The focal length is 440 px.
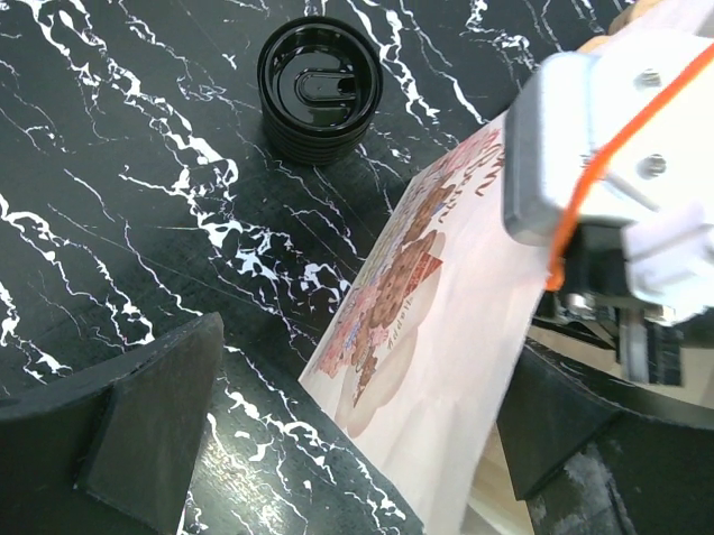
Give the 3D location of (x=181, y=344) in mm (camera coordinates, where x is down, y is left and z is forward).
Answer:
(20, 45, 112)

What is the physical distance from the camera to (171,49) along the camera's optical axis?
0.365 metres

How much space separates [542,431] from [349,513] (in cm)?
31.4

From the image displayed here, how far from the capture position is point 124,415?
84 millimetres

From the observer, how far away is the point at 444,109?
1.382ft

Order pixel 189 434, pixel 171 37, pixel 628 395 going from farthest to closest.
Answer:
pixel 171 37 > pixel 189 434 > pixel 628 395

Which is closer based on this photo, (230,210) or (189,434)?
(189,434)

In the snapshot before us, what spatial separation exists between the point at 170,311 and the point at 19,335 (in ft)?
0.344

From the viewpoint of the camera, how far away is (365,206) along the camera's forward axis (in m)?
0.393

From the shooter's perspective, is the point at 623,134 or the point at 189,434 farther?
the point at 189,434

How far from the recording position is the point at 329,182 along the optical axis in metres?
0.387

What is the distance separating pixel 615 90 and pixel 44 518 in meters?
0.129

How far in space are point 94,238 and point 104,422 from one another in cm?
30.7

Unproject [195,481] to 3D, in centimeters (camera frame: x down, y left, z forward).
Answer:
(16.7, 12.5, 33.6)

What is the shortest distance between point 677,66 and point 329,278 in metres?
0.305

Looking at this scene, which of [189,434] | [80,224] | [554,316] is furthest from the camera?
[80,224]

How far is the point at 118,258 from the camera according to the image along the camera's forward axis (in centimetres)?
34.0

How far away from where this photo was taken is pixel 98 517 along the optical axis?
0.077 m

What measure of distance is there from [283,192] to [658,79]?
0.313 meters

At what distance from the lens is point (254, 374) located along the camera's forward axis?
1.165 feet

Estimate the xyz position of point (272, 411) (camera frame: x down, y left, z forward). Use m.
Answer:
(0.117, 0.069, 0.356)

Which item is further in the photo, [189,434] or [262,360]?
[262,360]

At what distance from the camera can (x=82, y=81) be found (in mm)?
346
